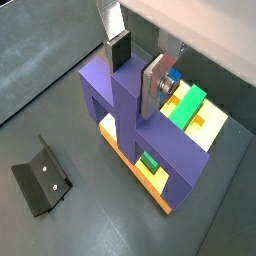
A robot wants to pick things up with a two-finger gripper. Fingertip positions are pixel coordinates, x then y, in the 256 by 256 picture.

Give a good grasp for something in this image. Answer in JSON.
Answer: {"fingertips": [[55, 172], [64, 161]]}

